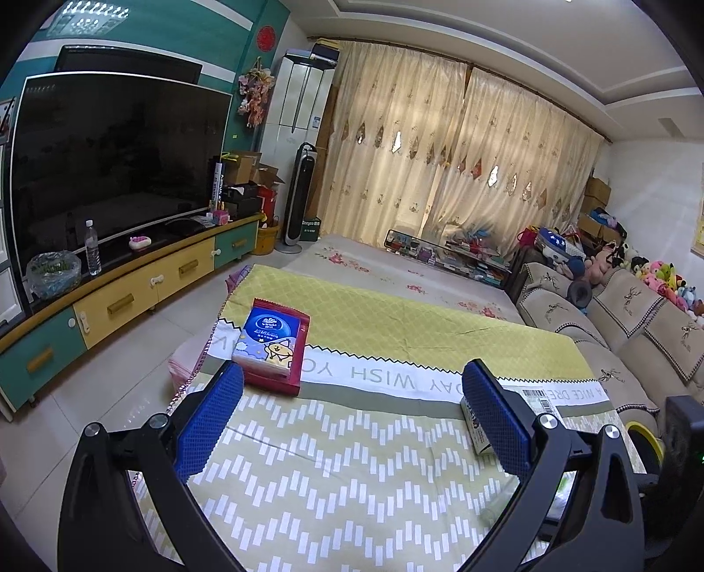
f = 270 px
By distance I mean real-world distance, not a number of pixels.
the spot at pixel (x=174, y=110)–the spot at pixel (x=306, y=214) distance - 169cm.
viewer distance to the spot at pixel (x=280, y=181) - 209cm.
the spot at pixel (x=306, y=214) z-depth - 260cm.
